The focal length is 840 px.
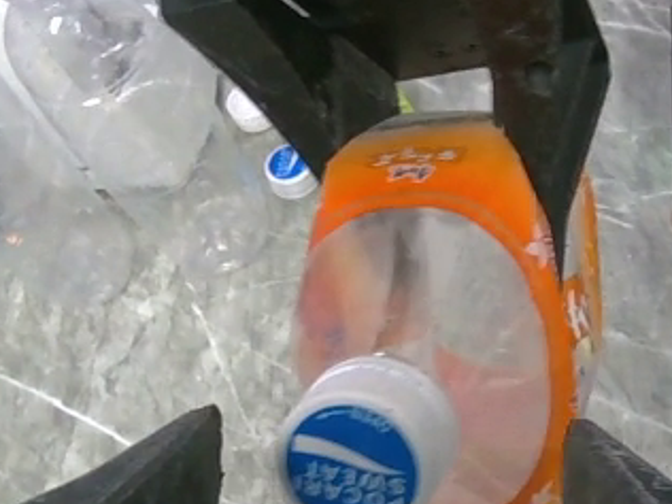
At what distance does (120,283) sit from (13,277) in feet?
0.244

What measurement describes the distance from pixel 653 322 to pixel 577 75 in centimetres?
23.2

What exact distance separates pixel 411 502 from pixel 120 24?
0.923ft

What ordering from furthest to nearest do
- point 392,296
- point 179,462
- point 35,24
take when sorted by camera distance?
1. point 35,24
2. point 392,296
3. point 179,462

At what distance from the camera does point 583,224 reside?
271 mm

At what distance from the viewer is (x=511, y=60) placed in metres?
0.190

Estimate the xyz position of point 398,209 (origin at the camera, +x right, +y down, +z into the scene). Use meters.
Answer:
(0.014, -0.009, 0.188)

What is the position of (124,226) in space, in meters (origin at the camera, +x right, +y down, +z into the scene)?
(-0.120, -0.013, 0.498)

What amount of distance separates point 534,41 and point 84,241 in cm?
33.6

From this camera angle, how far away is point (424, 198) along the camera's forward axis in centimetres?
18.7

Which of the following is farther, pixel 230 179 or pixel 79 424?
pixel 230 179

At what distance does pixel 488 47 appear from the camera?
0.188 m

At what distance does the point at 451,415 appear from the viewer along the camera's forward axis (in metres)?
0.155

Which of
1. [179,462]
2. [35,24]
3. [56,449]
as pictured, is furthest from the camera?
[56,449]

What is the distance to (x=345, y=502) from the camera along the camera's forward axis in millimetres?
143

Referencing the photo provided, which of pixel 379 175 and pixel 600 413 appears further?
pixel 600 413

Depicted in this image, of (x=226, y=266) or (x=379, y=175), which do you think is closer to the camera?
(x=379, y=175)

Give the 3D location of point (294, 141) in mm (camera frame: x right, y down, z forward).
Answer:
(-10, -28, 224)

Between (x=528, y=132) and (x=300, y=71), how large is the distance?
0.185ft

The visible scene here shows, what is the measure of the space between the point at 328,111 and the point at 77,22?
0.601ft

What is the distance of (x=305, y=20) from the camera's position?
0.209 metres

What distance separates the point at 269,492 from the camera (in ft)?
1.348

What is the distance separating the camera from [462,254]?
180 mm
